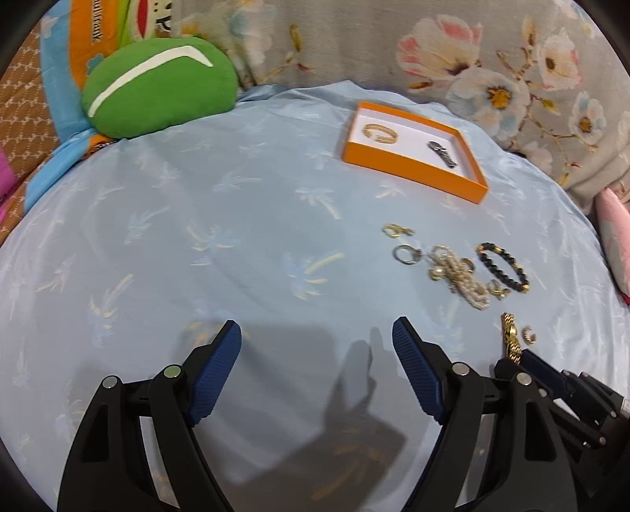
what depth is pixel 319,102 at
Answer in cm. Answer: 42.1 cm.
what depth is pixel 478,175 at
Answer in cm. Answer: 29.3 cm.
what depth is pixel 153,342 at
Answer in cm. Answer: 11.5 cm.
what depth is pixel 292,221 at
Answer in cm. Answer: 20.3 cm.
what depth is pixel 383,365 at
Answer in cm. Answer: 12.7 cm.
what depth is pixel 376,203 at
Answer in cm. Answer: 24.0 cm.
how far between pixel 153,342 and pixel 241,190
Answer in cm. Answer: 16.1 cm.
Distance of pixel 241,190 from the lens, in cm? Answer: 22.5 cm.
